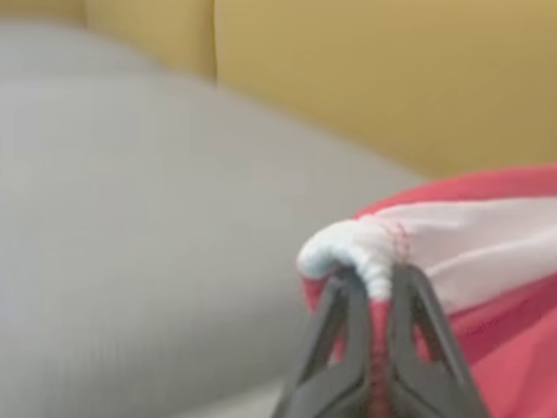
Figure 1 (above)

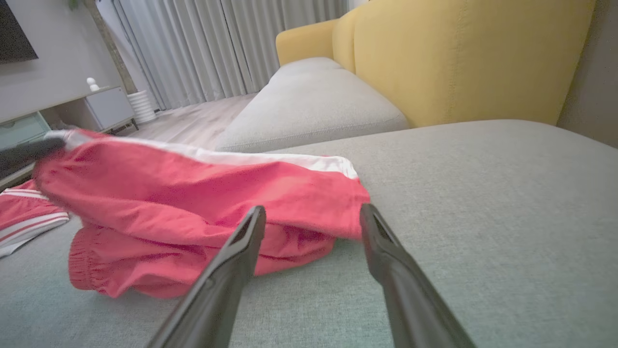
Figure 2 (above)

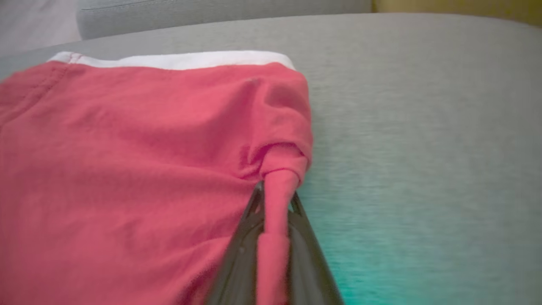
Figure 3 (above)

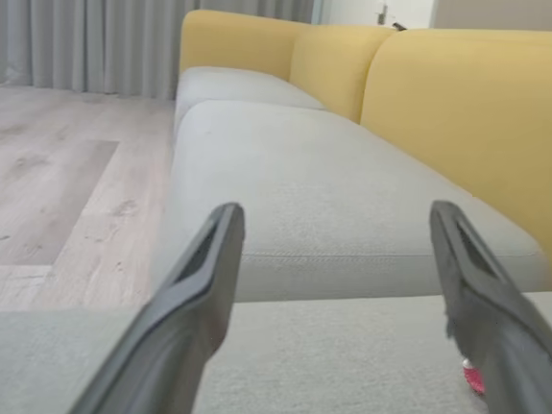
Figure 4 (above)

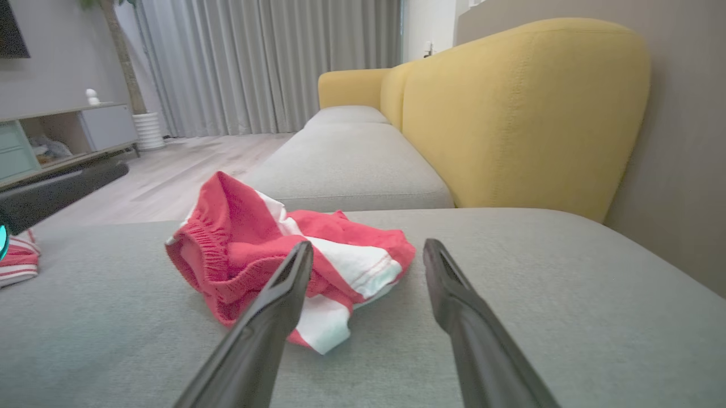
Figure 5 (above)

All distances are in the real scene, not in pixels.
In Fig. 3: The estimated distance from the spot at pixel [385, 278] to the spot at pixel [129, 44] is 31.5cm.
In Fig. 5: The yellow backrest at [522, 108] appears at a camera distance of 51.8cm.
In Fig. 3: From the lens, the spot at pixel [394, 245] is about 9.2cm away.
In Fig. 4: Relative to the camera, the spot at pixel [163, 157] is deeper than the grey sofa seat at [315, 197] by 142.3cm.
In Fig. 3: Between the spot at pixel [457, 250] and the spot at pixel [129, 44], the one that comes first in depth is the spot at pixel [457, 250].
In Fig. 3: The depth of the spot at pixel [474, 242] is 9.1cm.
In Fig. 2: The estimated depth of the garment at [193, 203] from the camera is 22.1cm.
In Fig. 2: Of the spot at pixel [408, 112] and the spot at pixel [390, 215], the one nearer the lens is the spot at pixel [390, 215].
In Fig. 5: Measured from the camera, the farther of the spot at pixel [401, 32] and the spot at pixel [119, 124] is the spot at pixel [401, 32].
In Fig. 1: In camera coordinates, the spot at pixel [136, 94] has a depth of 120.8cm.
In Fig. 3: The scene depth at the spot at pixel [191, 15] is 34.6cm.
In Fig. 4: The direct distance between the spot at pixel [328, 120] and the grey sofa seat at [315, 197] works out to 69.7cm.
